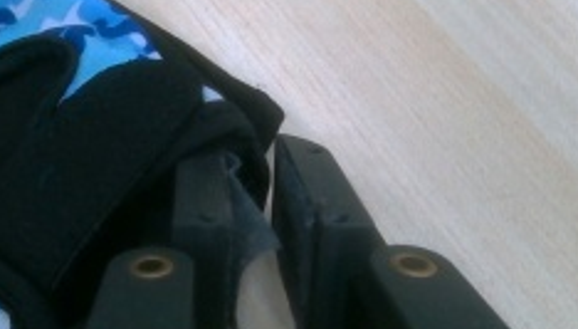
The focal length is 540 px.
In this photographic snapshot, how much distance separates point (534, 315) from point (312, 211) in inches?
2.61

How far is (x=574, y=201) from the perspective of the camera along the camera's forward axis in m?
0.128

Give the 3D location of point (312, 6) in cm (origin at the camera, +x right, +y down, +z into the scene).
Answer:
(0.6, -4.2, 14.3)

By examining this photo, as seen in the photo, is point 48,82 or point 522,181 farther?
point 522,181

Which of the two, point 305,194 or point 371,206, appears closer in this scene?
point 305,194

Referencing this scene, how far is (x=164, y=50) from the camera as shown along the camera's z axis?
0.335 feet

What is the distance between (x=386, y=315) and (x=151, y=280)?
0.089 feet

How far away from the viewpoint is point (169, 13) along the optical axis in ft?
0.461

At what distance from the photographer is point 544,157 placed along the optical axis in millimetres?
131

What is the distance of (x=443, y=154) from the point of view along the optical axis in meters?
0.130

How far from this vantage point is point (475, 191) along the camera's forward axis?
0.127 m

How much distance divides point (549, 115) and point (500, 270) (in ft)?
0.129

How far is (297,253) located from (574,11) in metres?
0.106

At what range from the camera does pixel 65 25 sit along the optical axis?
10.8 cm

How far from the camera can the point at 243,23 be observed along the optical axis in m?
0.140

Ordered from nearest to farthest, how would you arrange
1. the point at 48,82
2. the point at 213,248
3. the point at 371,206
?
the point at 213,248 → the point at 48,82 → the point at 371,206

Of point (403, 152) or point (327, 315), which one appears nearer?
point (327, 315)

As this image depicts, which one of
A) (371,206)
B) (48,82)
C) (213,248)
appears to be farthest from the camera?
(371,206)

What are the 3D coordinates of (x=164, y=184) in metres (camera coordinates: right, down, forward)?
(-0.020, 0.003, 0.083)

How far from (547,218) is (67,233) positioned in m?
0.101

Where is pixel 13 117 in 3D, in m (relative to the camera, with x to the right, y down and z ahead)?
(-0.052, -0.009, 0.095)

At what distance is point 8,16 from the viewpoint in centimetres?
11.6
